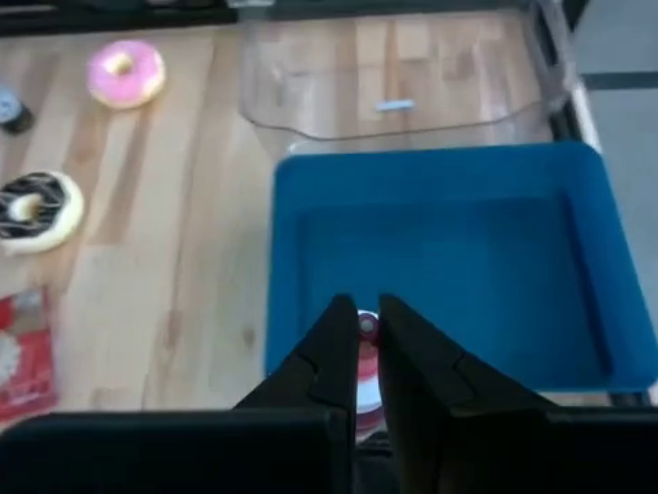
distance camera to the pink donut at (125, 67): 47.5 centimetres
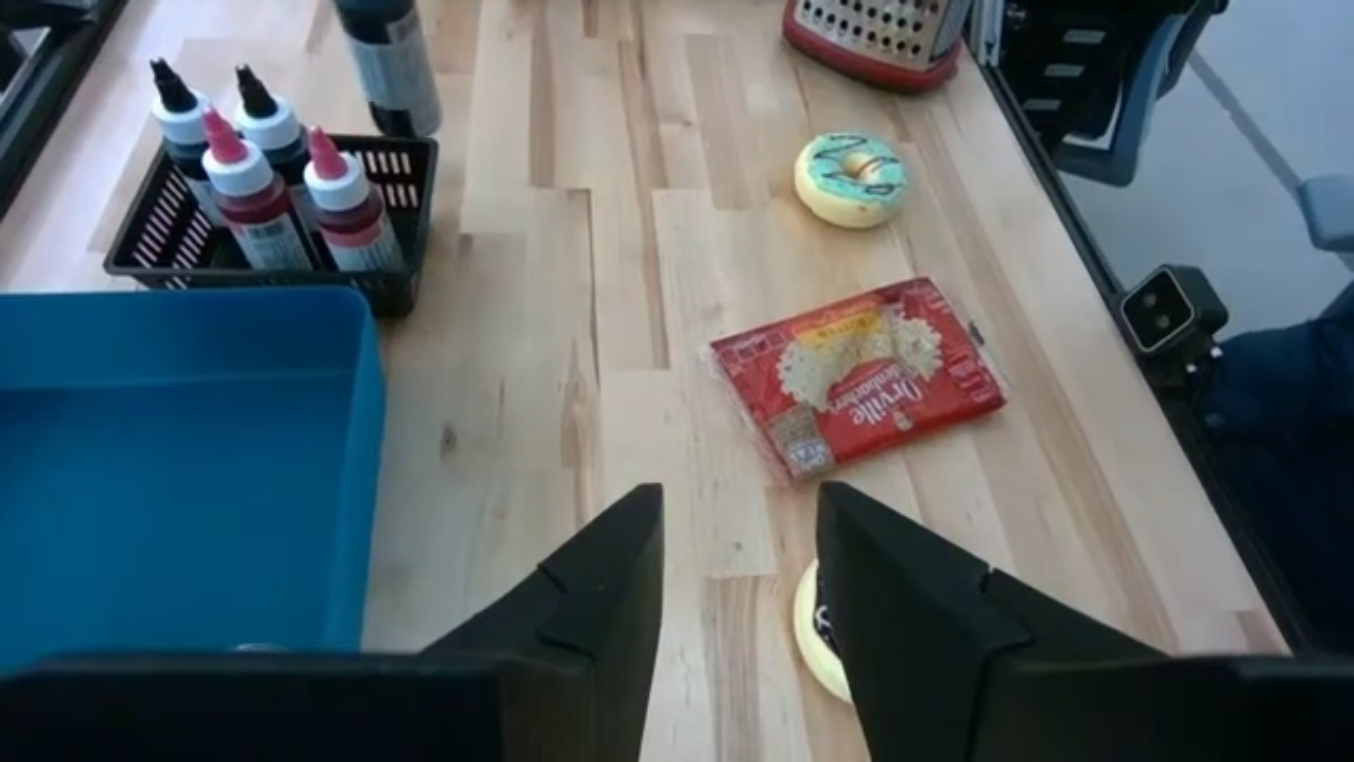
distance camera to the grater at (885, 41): 56.1 centimetres
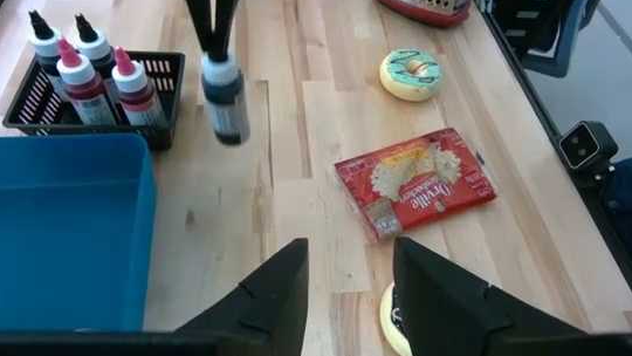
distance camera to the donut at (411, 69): 49.7 centimetres
